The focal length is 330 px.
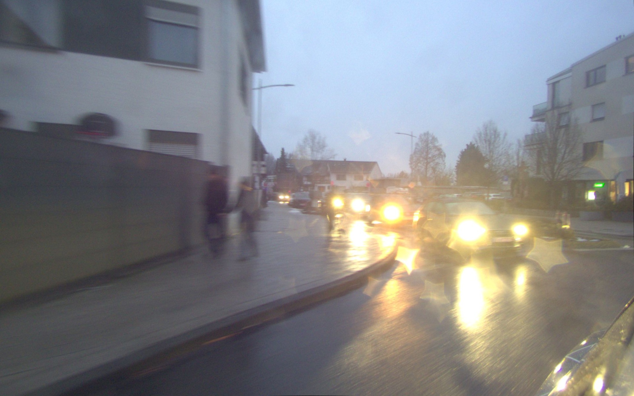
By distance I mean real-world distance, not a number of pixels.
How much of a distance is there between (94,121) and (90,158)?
163 inches

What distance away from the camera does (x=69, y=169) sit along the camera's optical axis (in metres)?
4.27

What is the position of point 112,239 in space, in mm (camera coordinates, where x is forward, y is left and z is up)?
(4981, 3050, -665)

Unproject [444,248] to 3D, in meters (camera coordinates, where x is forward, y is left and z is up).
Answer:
(9.32, -3.74, -1.49)

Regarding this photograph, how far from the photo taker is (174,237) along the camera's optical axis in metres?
6.46

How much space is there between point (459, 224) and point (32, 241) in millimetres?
8682

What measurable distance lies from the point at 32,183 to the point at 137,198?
5.55 ft

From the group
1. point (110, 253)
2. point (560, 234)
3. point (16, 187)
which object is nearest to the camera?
point (16, 187)

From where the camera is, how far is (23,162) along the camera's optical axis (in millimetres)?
3720

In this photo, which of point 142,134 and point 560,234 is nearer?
point 142,134

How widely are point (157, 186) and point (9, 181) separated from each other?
2411 millimetres

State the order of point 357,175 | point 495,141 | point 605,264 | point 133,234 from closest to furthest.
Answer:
point 133,234, point 605,264, point 495,141, point 357,175

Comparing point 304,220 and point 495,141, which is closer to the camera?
point 304,220

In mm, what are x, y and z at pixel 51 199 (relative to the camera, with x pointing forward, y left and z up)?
(4041, 3217, -67)

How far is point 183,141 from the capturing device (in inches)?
360

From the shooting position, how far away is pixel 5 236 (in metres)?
3.57

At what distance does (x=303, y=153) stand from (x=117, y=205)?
20.1m

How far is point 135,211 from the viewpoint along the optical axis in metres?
5.43

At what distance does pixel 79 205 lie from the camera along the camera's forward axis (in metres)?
4.44

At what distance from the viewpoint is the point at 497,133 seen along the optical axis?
3209 cm

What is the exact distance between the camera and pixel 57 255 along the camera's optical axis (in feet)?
13.5

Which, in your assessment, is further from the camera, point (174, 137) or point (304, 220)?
point (304, 220)

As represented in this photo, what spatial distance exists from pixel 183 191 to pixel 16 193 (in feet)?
10.2
